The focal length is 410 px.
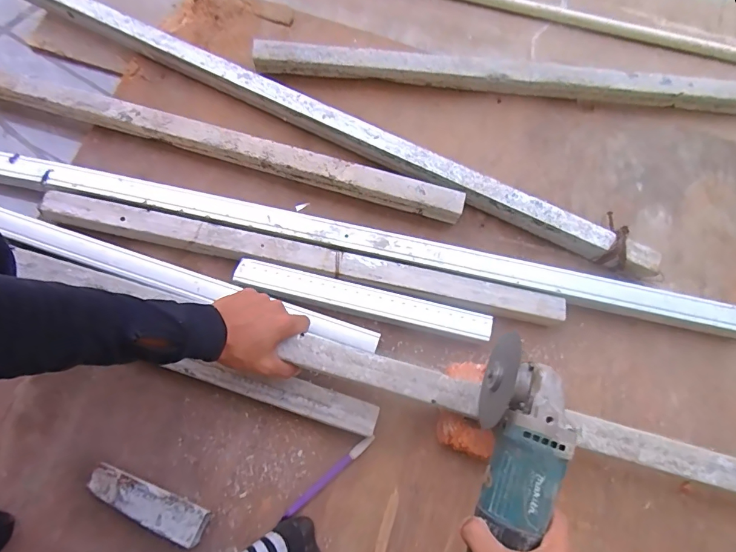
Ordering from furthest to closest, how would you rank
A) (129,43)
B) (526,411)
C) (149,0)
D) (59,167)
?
(149,0) → (129,43) → (59,167) → (526,411)

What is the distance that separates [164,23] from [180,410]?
0.64 m

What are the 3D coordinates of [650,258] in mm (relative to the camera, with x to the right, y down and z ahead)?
(390, -24, 586)

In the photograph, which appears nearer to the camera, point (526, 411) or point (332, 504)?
point (526, 411)

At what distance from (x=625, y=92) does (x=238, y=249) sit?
659 millimetres

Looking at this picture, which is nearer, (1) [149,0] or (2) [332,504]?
(2) [332,504]

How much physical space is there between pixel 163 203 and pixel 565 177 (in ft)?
1.99

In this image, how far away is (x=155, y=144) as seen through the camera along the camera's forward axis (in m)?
0.62

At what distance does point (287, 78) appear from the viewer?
67.6 cm

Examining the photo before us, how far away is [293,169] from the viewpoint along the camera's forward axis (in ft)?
1.94

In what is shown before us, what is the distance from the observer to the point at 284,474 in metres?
0.52

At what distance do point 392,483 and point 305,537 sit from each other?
0.12 metres

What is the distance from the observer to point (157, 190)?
0.56 meters

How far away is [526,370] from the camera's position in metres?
0.41

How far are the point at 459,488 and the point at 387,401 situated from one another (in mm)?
136

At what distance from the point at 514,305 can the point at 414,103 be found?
1.194ft

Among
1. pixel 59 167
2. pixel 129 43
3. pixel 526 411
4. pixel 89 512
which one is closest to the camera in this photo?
pixel 526 411

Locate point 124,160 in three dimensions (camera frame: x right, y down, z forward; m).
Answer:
(-0.395, -0.186, 0.654)

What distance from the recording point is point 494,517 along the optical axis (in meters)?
0.37

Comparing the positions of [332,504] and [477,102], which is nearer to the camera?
[332,504]

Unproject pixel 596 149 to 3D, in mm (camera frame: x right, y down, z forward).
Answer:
(365, -203, 677)

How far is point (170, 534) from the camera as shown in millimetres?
458

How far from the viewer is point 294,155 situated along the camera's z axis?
1.924 ft
